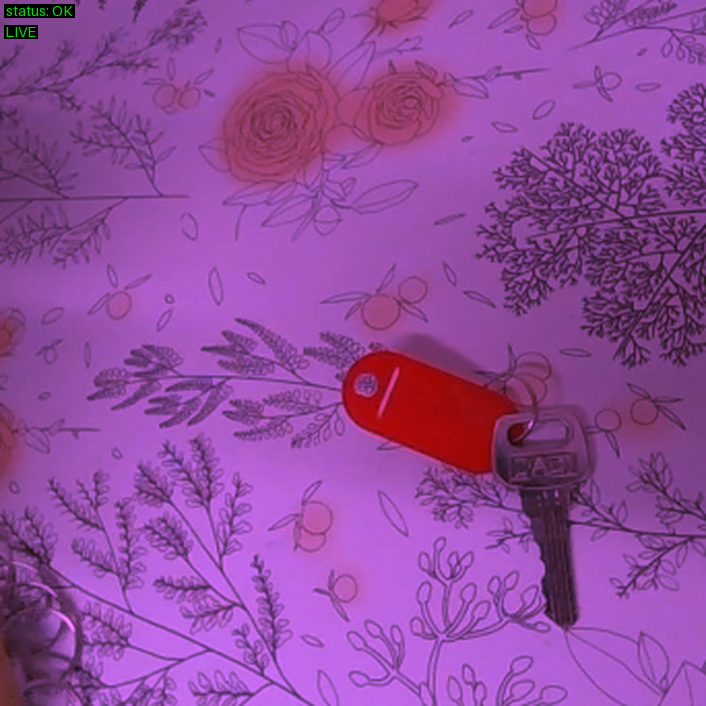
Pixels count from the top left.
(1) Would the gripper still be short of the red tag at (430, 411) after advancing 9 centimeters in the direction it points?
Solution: yes
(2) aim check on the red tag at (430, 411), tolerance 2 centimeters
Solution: no
